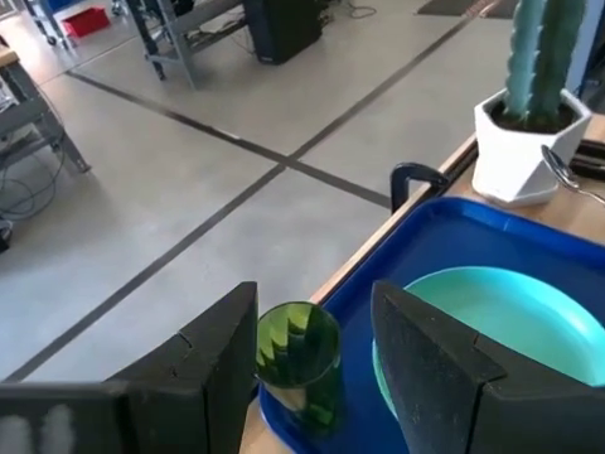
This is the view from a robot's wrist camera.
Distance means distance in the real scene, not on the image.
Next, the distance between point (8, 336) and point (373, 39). 343.9cm
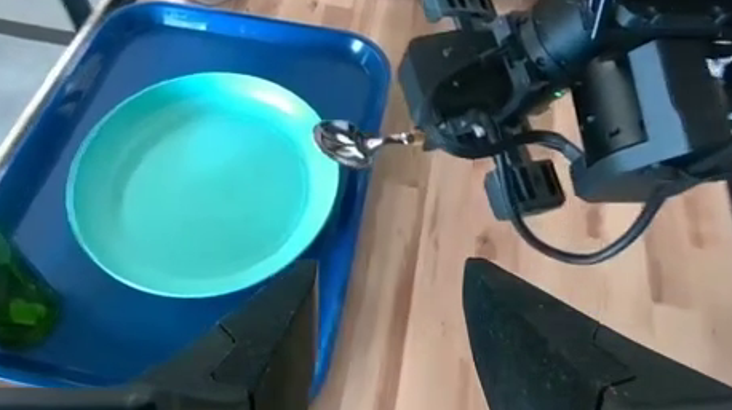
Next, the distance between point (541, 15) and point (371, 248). 27.9cm
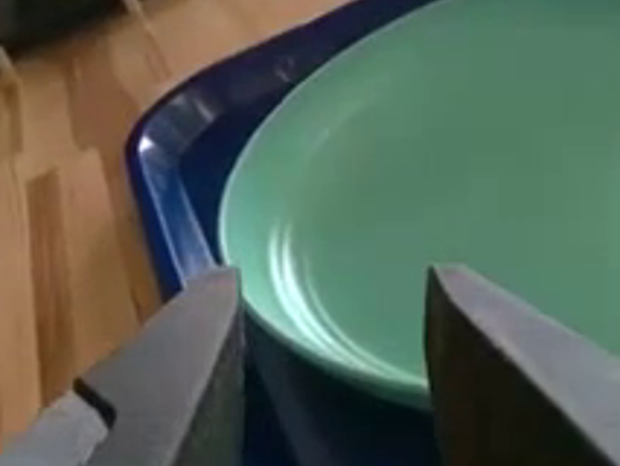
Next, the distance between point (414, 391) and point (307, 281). 10.1cm
